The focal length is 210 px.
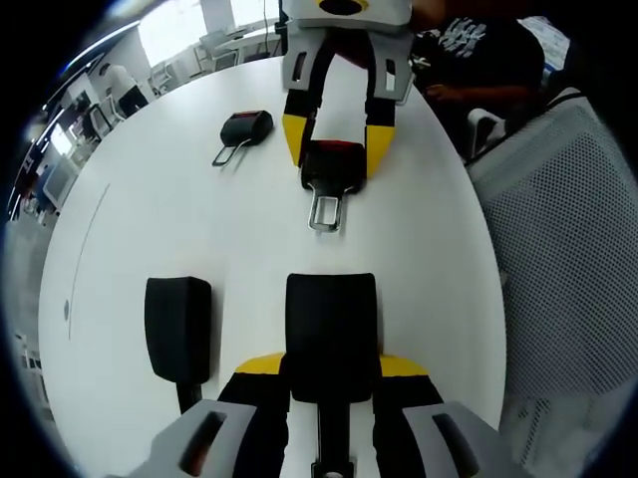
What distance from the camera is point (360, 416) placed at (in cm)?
10.4

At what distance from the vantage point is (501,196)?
0.157 meters

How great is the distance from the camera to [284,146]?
0.612 ft

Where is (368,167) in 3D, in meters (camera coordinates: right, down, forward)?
(0.032, -0.068, 0.156)

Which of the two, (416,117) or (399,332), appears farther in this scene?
(416,117)

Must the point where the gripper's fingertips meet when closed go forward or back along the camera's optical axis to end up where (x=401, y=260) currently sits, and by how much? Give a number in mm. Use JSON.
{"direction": "forward", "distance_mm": 26}

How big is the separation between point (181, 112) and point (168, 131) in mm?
68

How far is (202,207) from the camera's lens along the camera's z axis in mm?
162

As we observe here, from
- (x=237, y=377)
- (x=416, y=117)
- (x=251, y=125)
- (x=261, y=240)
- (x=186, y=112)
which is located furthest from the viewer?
(x=186, y=112)

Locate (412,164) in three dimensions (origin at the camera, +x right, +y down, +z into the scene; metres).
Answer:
(0.079, -0.084, 0.176)

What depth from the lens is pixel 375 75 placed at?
10.8 centimetres

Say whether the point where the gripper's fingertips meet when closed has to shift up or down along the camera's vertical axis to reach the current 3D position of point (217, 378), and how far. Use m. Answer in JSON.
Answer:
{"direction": "down", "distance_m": 0.027}

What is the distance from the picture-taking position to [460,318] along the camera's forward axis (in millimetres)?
125

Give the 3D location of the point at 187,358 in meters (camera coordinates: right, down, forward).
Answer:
(-0.085, 0.064, 0.096)

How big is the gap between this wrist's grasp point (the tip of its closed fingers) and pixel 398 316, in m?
0.047

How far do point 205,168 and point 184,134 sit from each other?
4.50 inches

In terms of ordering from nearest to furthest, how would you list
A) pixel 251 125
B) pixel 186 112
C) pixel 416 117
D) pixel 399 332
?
1. pixel 399 332
2. pixel 251 125
3. pixel 416 117
4. pixel 186 112

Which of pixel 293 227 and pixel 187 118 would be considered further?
pixel 187 118

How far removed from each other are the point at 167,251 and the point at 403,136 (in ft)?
0.844

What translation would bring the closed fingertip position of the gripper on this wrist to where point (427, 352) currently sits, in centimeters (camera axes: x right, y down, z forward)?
(6.2, 0.7, 0.3)

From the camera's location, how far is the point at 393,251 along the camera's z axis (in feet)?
0.474

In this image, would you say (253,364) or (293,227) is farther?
(293,227)

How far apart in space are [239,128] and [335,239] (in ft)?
0.500

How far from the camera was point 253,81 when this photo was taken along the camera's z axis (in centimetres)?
27.0

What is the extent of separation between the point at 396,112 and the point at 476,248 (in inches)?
7.53

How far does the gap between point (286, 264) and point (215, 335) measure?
0.235 ft

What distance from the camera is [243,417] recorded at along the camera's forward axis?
0.155ft
